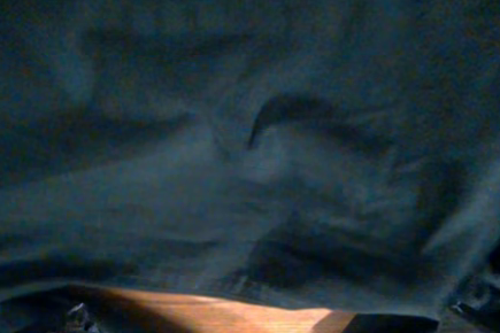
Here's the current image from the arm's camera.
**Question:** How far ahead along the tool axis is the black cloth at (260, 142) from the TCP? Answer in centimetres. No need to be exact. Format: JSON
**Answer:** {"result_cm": 14}

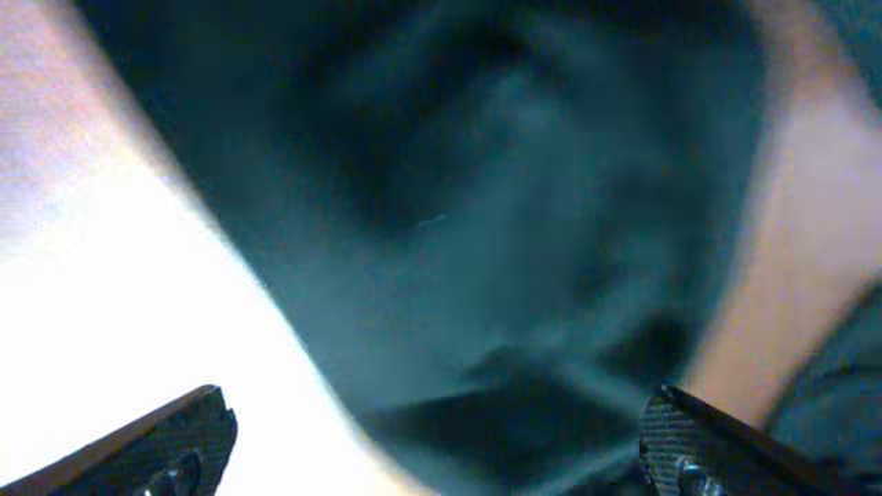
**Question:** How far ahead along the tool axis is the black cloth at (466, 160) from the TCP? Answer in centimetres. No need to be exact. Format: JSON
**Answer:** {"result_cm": 9}

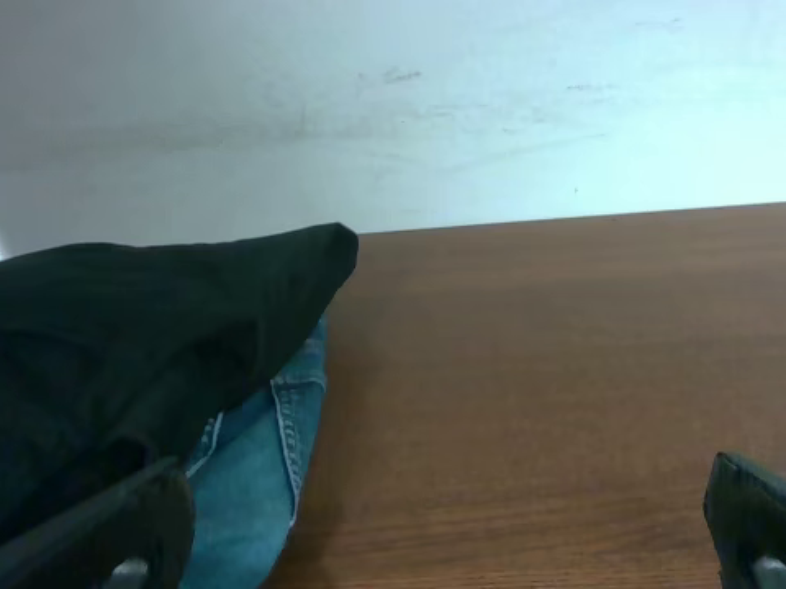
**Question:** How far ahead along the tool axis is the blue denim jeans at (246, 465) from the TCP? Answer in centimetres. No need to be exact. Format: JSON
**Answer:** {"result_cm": 14}

